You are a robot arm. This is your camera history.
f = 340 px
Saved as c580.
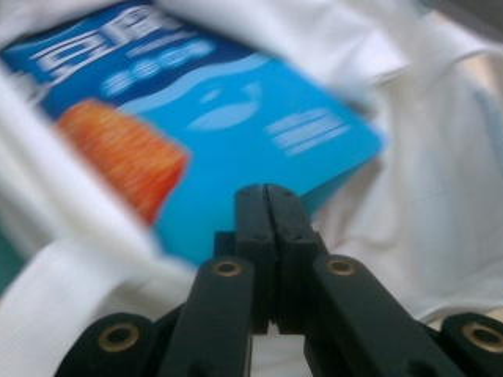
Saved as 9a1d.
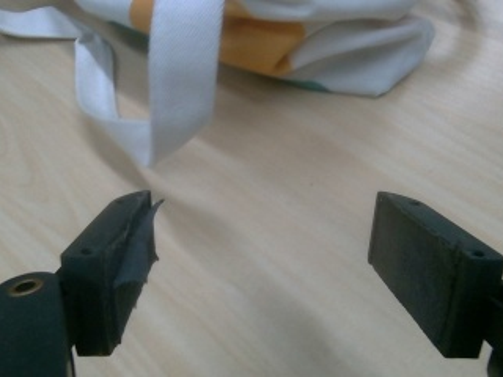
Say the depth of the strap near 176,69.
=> about 124 mm
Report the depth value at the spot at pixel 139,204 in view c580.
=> about 126 mm
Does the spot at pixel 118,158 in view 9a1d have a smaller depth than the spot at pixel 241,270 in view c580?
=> no
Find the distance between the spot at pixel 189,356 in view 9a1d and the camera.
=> about 132 mm
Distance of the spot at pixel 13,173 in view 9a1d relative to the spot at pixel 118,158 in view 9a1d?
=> about 58 mm
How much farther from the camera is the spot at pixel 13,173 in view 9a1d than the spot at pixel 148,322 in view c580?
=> 120 mm
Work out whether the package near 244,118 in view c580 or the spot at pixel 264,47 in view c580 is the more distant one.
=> the spot at pixel 264,47 in view c580
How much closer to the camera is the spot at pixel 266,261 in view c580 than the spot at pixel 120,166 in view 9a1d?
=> 104 mm
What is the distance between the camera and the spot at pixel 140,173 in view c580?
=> about 130 mm
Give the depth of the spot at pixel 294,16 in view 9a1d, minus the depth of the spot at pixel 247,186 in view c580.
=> 32 mm
